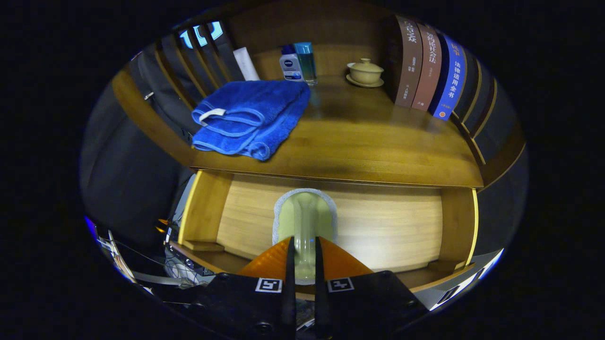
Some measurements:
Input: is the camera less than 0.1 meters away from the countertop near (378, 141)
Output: no
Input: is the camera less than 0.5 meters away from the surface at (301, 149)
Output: yes
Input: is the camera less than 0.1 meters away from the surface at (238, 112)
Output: no
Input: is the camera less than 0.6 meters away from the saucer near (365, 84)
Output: yes
